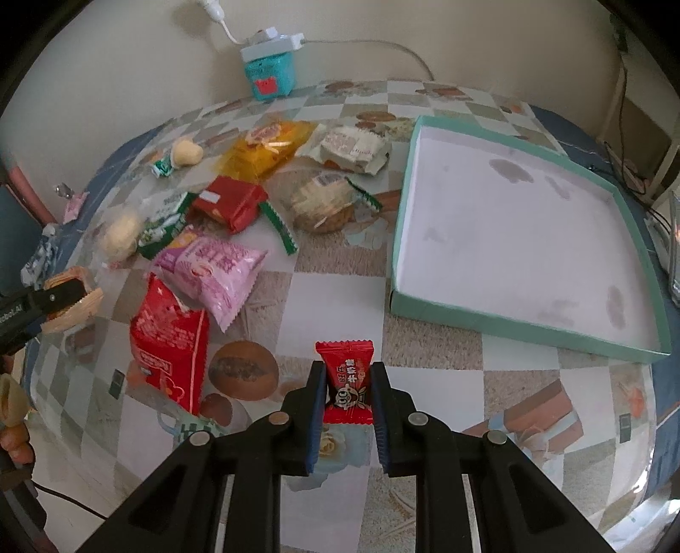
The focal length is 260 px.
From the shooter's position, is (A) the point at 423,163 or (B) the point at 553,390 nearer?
(B) the point at 553,390

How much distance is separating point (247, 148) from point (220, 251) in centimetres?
13.0

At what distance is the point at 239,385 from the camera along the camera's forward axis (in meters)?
0.152

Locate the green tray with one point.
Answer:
(527, 323)

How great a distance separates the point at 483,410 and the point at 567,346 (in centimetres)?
8.1

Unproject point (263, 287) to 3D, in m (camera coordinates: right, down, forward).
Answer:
(-0.058, -0.009, 0.183)

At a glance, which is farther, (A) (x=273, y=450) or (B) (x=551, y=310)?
(B) (x=551, y=310)

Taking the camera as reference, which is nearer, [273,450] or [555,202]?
[273,450]

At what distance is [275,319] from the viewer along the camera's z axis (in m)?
0.170

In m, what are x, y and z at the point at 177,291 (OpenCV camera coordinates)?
(-0.122, -0.006, 0.163)

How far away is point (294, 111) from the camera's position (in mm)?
319

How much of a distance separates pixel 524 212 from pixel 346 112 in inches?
10.54

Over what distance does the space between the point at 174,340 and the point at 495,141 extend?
34.9 centimetres

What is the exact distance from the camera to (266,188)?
234 mm

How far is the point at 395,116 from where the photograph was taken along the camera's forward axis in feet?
0.930

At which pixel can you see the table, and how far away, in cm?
[446,361], 14.8 cm

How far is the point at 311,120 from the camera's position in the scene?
29.4 cm

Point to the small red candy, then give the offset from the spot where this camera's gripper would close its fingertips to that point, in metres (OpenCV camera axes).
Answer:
(348, 381), offset (0.001, 0.000, -0.015)

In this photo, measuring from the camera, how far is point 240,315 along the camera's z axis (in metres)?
0.174

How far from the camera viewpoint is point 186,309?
0.158 meters
